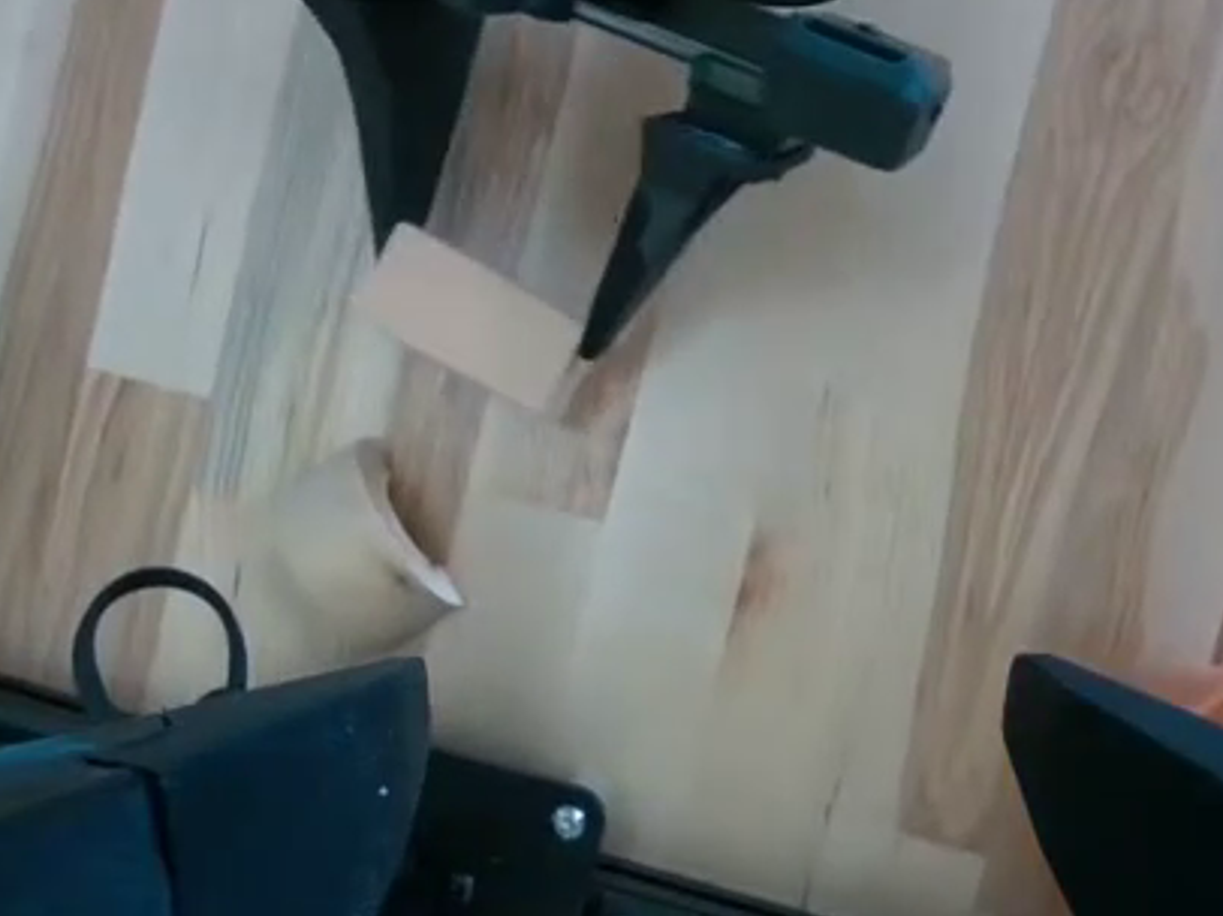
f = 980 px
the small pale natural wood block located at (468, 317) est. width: 2.9 cm
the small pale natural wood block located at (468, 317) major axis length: 6.4 cm
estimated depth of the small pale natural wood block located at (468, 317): 27.8 cm
